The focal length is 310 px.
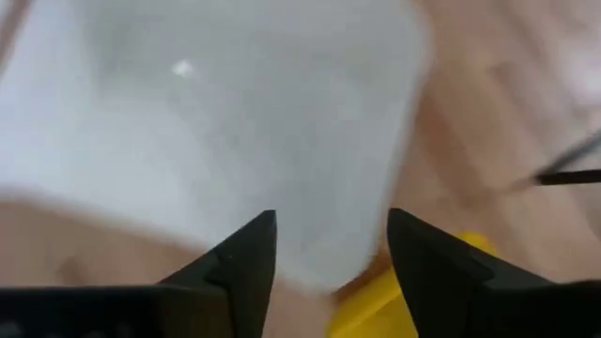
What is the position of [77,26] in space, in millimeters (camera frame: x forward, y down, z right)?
(256, -122, -197)

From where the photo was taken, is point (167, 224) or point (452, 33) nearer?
point (167, 224)

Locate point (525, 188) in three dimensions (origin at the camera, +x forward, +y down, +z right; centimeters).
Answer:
(26.3, 1.5, 18.7)

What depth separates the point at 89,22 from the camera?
0.257m

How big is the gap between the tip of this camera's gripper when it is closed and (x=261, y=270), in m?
0.038

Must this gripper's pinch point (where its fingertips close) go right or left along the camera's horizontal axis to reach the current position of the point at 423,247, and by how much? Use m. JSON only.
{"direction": "right", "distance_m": 0.019}

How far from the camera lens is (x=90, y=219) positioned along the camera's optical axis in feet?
0.785

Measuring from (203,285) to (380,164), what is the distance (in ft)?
0.715

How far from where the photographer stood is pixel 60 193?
0.240 m

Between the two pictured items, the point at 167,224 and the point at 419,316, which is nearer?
the point at 419,316

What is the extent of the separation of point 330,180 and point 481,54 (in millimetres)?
179

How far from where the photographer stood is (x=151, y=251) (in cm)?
23.9

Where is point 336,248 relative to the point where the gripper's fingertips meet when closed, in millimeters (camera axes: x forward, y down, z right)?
(139, 44, 11)

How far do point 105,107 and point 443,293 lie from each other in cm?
28.0

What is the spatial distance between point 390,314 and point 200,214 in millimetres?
172

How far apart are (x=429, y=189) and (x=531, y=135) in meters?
0.107

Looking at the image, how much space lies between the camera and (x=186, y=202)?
0.245m

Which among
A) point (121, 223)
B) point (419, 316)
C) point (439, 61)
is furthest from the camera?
point (439, 61)

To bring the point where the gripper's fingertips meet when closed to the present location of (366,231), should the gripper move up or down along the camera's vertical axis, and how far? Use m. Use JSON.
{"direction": "down", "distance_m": 0.031}

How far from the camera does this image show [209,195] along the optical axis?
24.7 centimetres

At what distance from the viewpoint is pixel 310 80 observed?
0.261 m

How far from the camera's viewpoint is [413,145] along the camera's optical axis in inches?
10.28

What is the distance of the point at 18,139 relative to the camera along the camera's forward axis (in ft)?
0.798

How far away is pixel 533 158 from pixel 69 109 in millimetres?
396

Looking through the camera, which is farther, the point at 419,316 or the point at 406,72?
the point at 406,72

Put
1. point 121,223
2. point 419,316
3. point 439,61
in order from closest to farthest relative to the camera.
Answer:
point 419,316, point 121,223, point 439,61

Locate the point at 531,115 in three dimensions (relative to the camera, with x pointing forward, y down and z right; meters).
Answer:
(0.270, -0.049, 0.198)
